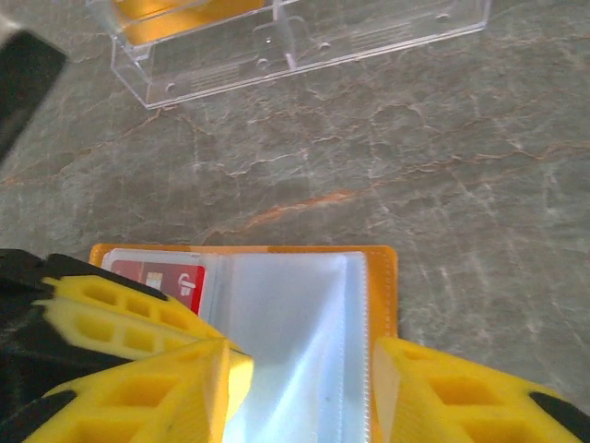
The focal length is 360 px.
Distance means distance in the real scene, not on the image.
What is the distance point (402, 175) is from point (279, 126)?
71 millimetres

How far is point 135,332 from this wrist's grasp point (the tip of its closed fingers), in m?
0.046

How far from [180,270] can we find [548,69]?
0.635ft

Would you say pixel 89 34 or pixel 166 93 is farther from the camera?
pixel 89 34

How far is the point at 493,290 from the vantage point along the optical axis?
140 millimetres

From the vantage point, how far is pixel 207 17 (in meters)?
0.194

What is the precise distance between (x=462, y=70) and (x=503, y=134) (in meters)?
0.039

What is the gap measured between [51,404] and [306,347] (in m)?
0.100

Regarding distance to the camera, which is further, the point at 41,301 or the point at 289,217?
the point at 289,217

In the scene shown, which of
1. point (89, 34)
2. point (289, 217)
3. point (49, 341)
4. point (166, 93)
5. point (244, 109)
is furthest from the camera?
point (89, 34)

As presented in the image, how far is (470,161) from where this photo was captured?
0.158 m

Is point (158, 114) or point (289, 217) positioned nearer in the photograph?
point (289, 217)

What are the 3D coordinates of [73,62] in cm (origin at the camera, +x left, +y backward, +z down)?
(16.8, -26.6, -11.7)

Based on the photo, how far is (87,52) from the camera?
0.265m

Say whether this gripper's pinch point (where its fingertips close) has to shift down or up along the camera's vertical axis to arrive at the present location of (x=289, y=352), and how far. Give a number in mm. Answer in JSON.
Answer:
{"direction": "down", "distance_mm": 20}

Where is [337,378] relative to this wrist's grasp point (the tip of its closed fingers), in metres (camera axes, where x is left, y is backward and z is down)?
(-0.015, -0.047, 0.028)

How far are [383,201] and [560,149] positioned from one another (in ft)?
0.245

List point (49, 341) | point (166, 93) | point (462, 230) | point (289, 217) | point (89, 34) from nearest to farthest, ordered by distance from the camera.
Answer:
point (49, 341)
point (462, 230)
point (289, 217)
point (166, 93)
point (89, 34)

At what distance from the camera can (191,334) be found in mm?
113

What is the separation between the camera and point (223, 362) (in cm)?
8.6

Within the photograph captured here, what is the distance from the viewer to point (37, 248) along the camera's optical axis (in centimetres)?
21.9

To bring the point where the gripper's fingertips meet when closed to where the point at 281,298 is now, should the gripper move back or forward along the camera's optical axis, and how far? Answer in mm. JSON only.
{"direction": "forward", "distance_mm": 64}

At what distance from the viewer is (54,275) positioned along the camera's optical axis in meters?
0.104

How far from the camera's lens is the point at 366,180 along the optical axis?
0.557ft

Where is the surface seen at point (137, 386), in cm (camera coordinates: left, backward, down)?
(3.2, -7.1, 3.3)

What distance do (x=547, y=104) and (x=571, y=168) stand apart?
0.031 meters

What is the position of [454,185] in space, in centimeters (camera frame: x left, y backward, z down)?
(-6.8, -15.7, -1.5)
